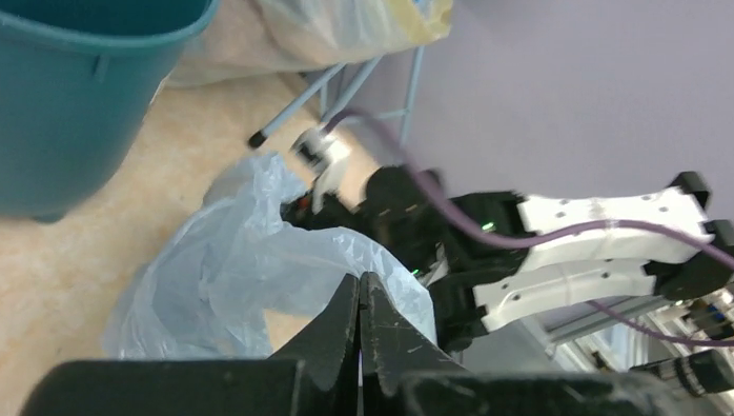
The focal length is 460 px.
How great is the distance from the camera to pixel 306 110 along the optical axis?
32.12 inches

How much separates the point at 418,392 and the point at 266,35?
56.3 centimetres

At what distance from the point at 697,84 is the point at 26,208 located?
81.8cm

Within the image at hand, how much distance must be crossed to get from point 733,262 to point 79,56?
1.848 ft

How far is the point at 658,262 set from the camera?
47.6 cm

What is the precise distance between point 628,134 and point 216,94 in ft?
2.083

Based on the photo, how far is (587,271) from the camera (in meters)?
0.512

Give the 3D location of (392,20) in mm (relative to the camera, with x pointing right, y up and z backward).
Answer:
(27, 195, -481)

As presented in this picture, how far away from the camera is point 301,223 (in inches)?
16.84

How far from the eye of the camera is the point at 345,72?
0.792m

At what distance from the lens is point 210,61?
57.2 centimetres

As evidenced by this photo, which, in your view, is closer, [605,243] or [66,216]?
[605,243]

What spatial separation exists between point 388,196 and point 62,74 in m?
0.238

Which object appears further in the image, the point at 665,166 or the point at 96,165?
the point at 665,166

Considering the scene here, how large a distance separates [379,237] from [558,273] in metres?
0.261

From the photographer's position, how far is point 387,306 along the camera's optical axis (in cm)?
10.8

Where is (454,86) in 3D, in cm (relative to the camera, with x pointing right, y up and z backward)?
(15.0, 20.6, -78.3)

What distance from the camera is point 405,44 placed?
1.694 ft

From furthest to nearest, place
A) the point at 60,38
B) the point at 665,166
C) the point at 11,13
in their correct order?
the point at 665,166 > the point at 11,13 > the point at 60,38

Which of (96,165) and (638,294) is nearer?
(96,165)

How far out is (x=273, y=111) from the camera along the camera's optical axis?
2.496 ft

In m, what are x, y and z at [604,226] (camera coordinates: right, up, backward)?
(0.222, -0.018, -0.425)

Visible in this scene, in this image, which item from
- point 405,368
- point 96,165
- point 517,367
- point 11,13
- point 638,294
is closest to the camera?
point 405,368
